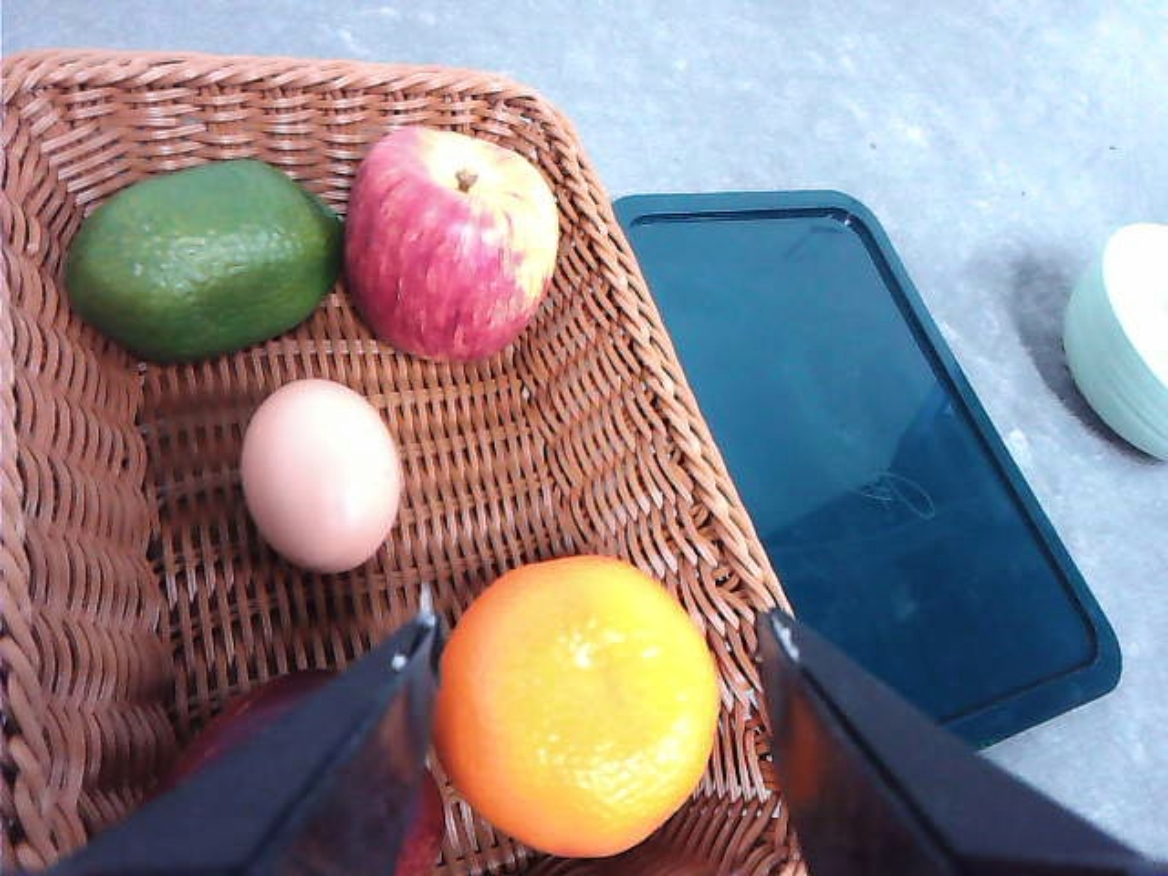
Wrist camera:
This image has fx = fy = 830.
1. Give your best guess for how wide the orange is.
7.4 cm
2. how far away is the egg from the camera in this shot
23.5 cm
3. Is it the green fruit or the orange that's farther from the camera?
The green fruit
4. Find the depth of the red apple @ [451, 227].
25.5 cm
